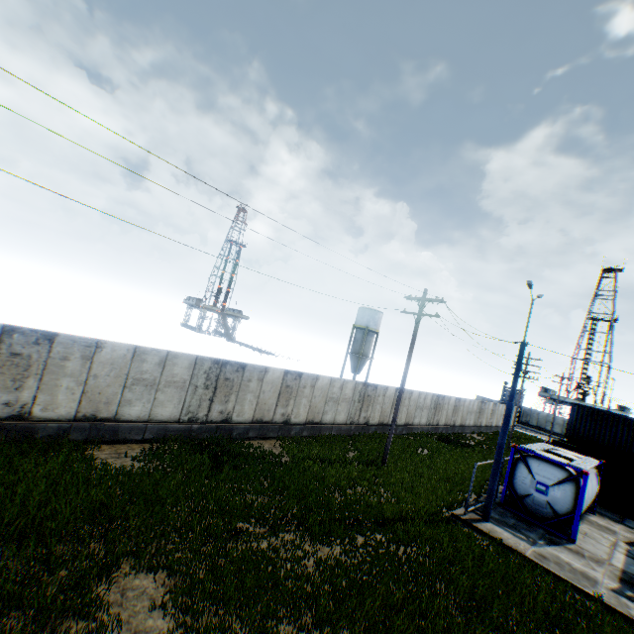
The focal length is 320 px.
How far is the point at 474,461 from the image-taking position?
22.2 metres

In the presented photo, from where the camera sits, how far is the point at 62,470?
901 cm

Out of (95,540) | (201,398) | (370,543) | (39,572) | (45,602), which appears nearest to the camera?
(45,602)

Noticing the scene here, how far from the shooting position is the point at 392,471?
1588 cm

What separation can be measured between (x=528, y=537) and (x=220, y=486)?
12.6 meters

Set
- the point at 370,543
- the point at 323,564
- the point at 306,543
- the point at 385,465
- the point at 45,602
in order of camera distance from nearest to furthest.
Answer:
the point at 45,602, the point at 323,564, the point at 306,543, the point at 370,543, the point at 385,465

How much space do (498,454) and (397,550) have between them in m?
6.73

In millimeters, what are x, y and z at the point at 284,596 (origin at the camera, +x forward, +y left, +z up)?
(6922, 703, -6111)

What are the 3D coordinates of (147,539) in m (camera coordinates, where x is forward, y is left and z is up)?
(7.57, 4.06, -5.31)

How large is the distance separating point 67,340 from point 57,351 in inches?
17.3

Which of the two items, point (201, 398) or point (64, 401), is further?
point (201, 398)

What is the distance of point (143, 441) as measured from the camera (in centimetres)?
1288

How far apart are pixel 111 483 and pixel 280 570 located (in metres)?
5.45

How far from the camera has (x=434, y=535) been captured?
11219 millimetres

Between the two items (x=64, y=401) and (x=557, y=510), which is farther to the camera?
(x=557, y=510)

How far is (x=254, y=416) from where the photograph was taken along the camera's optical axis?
16.0 meters

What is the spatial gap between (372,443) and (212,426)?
35.3 feet

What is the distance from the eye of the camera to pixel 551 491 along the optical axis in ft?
47.5

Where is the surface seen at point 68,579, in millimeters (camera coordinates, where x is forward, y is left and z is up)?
(5934, 4645, -4904)

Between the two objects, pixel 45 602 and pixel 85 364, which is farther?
pixel 85 364

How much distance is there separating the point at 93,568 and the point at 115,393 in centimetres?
669

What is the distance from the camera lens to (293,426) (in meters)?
17.8

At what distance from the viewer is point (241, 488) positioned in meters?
10.9
